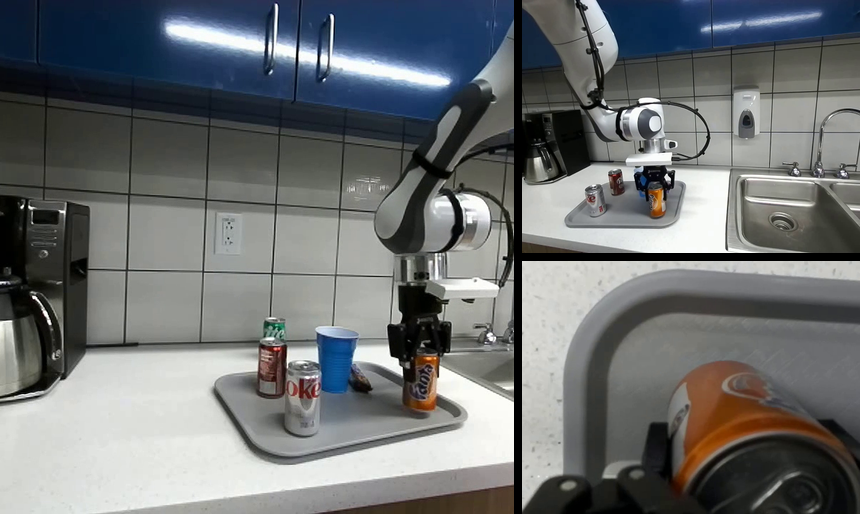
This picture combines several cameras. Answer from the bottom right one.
The camera sees the surface at column 556, row 316 at a depth of 8.5 inches.
The camera sees the surface at column 722, row 287 at a depth of 7.9 inches.
The camera sees the grey tray at column 811, row 289 at a depth of 8.0 inches.
The camera sees the surface at column 697, row 307 at a depth of 8.4 inches.
The camera sees the surface at column 567, row 359 at a depth of 8.0 inches.
The camera sees the surface at column 724, row 356 at a depth of 8.8 inches.
